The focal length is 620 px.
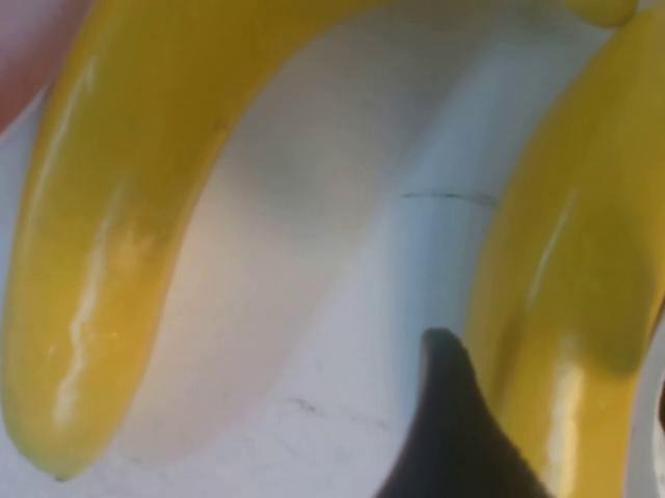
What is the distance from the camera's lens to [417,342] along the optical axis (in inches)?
6.48

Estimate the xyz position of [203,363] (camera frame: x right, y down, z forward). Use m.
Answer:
(-0.032, 0.029, 0.168)

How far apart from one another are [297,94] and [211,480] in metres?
0.108

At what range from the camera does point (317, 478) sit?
175 millimetres

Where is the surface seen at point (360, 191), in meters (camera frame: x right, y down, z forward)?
(0.009, -0.016, 0.156)

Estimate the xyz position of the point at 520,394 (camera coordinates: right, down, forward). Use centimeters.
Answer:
(3.9, 2.8, 12.5)

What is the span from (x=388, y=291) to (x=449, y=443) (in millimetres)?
87

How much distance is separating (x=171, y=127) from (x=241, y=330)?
0.205 ft

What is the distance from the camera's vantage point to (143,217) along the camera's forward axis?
0.419 feet

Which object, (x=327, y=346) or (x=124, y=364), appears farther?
(x=327, y=346)

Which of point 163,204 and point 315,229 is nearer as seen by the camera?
point 163,204

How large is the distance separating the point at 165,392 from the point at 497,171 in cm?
10.5

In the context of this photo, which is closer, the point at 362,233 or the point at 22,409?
the point at 22,409

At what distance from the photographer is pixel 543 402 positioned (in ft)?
0.408

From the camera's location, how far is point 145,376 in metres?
0.170

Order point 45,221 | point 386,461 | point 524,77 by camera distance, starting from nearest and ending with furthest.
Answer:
point 45,221 → point 524,77 → point 386,461

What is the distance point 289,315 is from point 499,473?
0.100 metres

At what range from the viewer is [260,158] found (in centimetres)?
15.6

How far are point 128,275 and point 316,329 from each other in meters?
0.054

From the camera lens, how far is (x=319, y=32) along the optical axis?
14.7cm

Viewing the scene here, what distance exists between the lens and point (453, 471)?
69mm

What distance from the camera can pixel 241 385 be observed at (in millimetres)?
169

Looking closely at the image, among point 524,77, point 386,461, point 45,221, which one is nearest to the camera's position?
point 45,221
